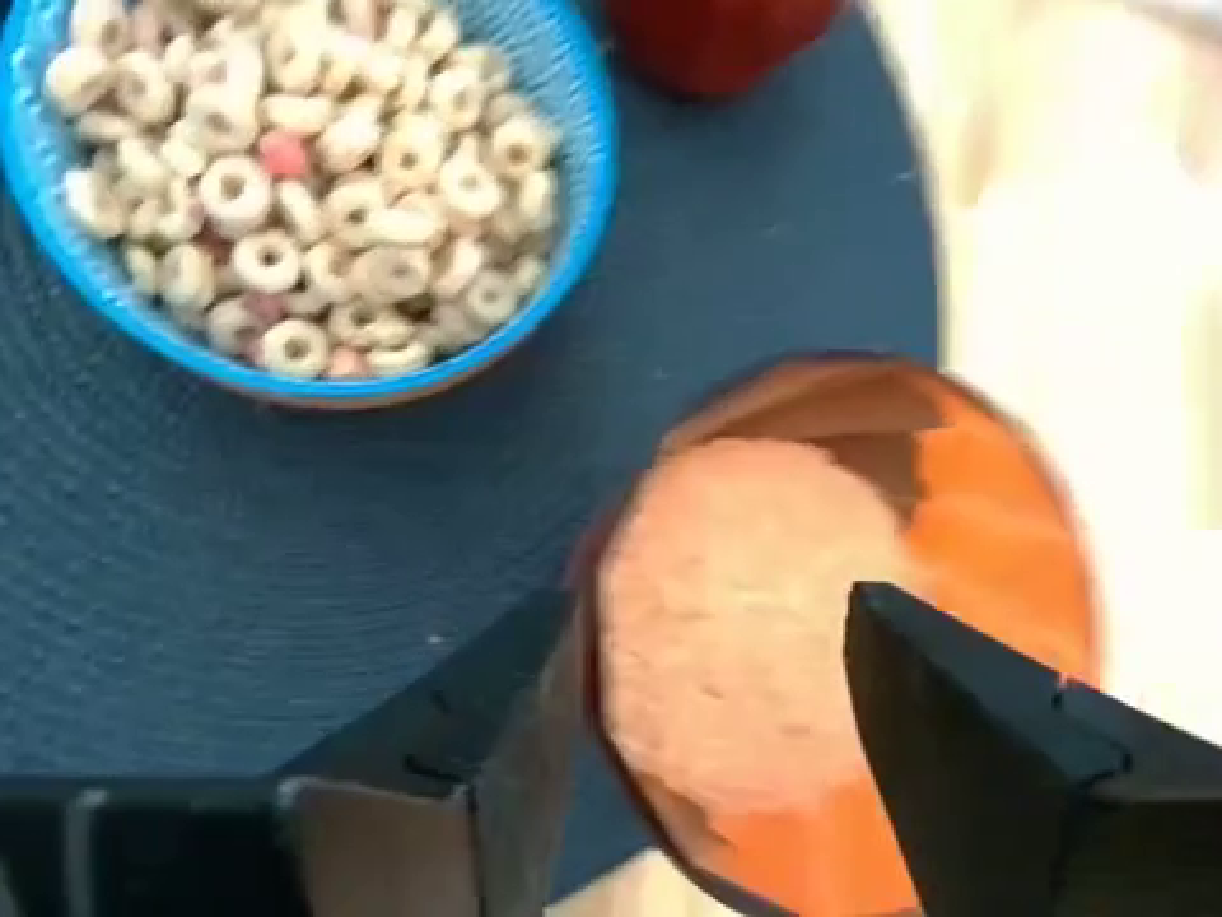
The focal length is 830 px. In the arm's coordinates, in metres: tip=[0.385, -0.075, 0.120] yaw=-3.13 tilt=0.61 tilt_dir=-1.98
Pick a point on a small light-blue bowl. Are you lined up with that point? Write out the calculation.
Small light-blue bowl: pixel (95, 268)
Spot straight below the gripper: (560, 616)
Gap right in the picture ≈ -0.103 m
Gap up in the picture ≈ 0.065 m
Picture right, in the arm's axes = (cos(yaw), sin(yaw)) = (cos(-3.13), sin(-3.13)) = (-1.000, -0.012)
Picture up, in the arm's axes = (-sin(yaw), cos(yaw)) = (0.012, -1.000)
Move = gap right × picture right + gap up × picture up = -0.103 × (-1.000, -0.012) + 0.065 × (0.012, -1.000) = (0.104, -0.064) m
Target = tip + move = (0.385, -0.075) + (0.104, -0.064) = (0.489, -0.139) m
Length of the move = √(0.104² + (-0.064)²) = 0.122 m
Lined up (within 0.02 m)? 0.122 ≥ 0.02, so no
